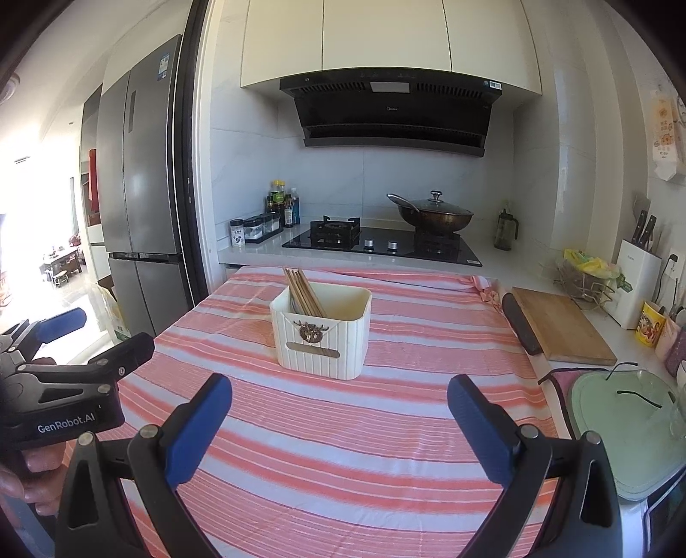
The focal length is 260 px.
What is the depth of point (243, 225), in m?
1.013
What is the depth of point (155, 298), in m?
1.147
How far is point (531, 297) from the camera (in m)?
0.570
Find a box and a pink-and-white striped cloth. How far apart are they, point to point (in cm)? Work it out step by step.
Box: at (329, 347), depth ≈ 42.5 cm
Pink-and-white striped cloth: at (313, 468), depth ≈ 29.5 cm
Offset across the image ≈ 14.4 cm
Depth offset = 42.5 − 29.5 = 13.0 cm
Distance = √(offset across the image² + depth offset²) = √(14.4² + 13.0²) = 19.4 cm
